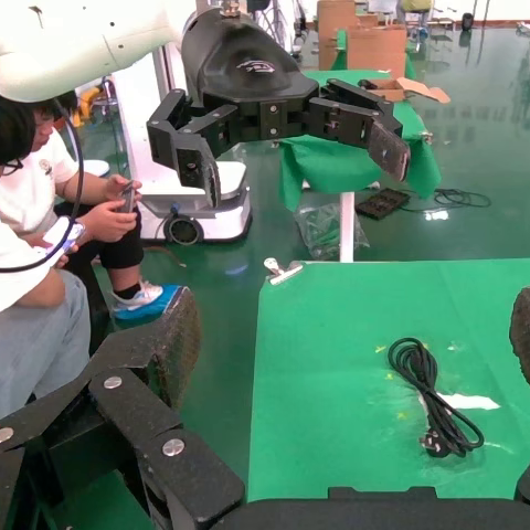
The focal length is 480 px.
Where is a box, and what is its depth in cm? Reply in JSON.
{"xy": [375, 43], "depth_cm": 222.5}
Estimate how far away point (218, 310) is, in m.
1.843
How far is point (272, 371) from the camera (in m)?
0.684
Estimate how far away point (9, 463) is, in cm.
7.9
